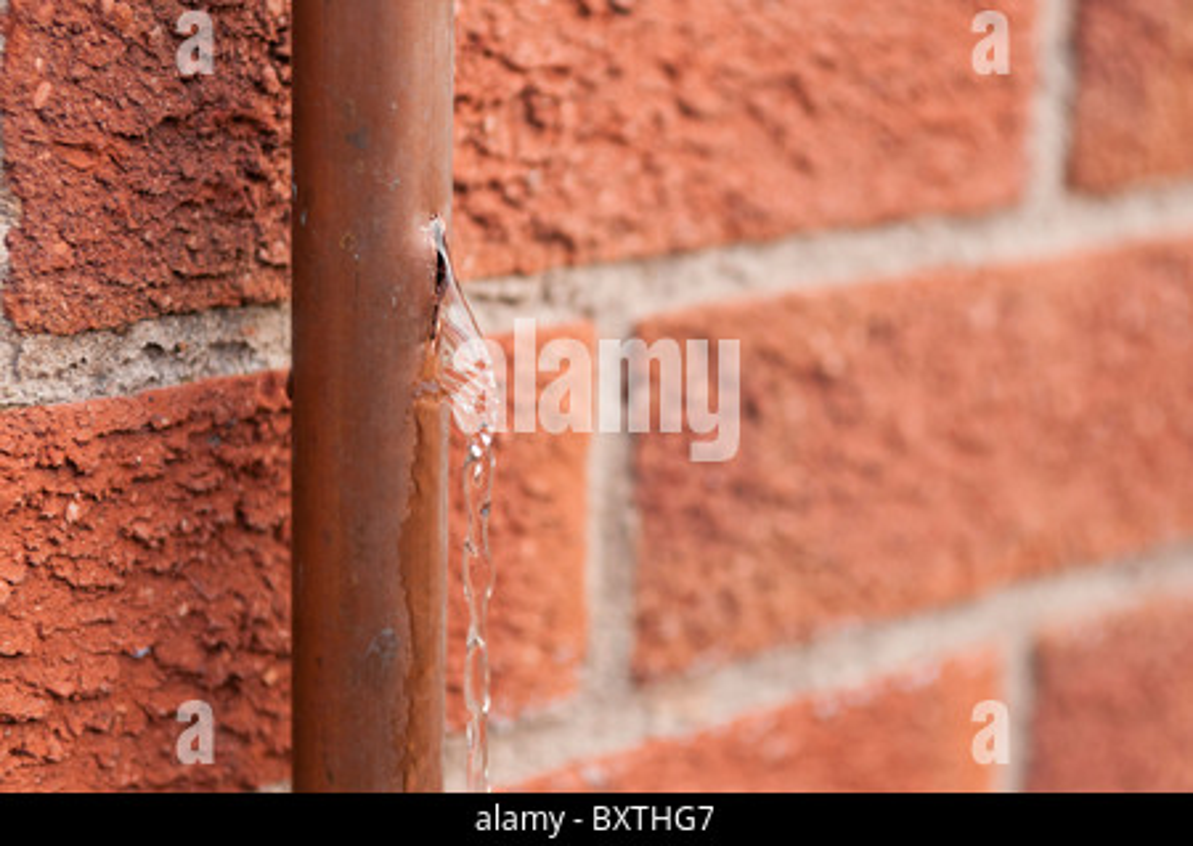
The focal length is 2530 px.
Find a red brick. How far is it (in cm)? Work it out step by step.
Location: (820, 746)
Edges: (518, 788), (1000, 693)
Size in pixels = sqrt((1000 - 518)^2 + (788 - 693)^2) = 491 px
Physical size ≈ 9.4 cm
Distance = focal length * physical size / size in pixels = 2530 * 9.4 / 491 = 48.4 cm
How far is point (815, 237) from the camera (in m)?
0.459
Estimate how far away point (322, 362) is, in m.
0.354
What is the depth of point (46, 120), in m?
0.356
